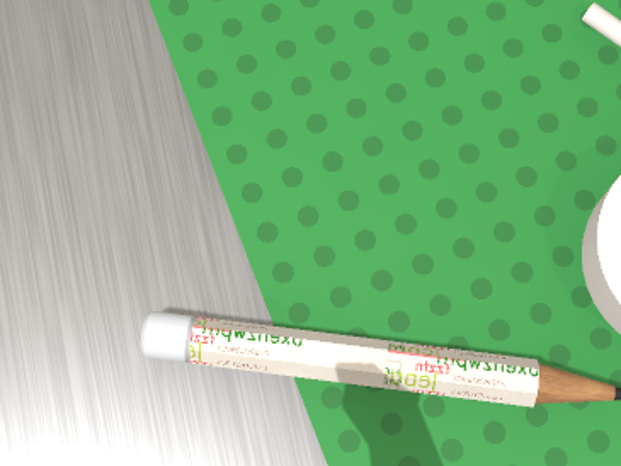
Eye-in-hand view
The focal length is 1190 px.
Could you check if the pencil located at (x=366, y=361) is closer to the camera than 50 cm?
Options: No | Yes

Yes

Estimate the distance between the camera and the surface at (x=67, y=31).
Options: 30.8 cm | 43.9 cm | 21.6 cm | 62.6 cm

30.8 cm

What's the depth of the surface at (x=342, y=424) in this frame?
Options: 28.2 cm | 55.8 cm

28.2 cm

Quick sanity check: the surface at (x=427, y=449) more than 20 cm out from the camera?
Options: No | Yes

Yes

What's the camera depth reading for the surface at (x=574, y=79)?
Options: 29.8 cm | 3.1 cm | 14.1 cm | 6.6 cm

29.8 cm

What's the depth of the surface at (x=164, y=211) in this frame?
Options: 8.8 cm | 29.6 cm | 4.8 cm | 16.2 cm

29.6 cm

